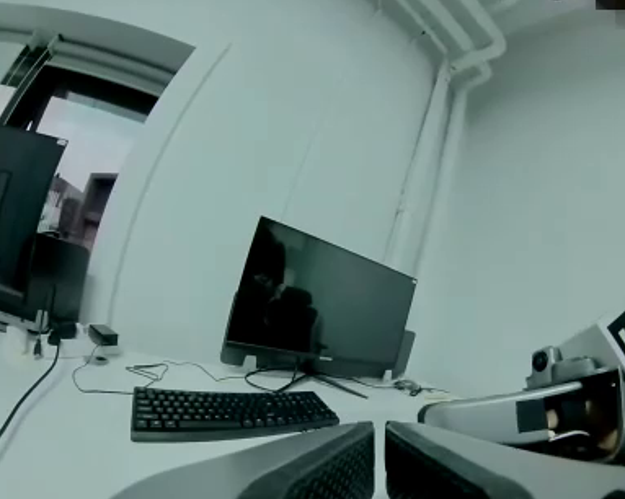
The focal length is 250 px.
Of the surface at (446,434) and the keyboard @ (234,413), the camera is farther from the keyboard @ (234,413).
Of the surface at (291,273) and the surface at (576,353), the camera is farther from the surface at (291,273).
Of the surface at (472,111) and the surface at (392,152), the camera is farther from the surface at (472,111).
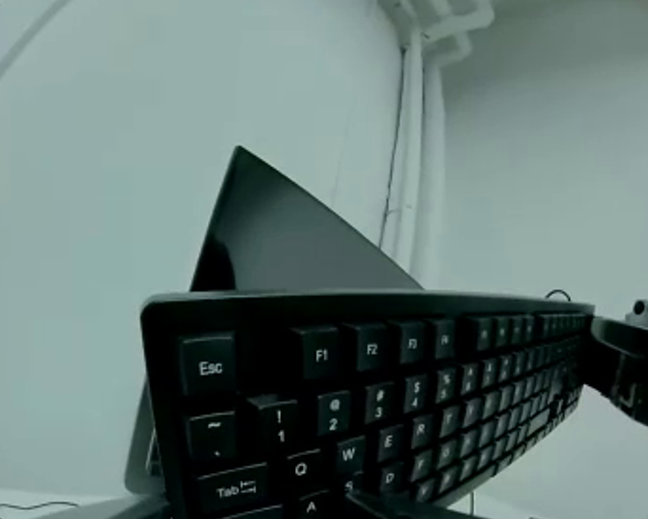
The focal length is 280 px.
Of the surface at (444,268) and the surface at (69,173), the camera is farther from the surface at (444,268).
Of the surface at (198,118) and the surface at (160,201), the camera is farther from the surface at (198,118).
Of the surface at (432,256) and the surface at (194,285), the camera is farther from the surface at (432,256).
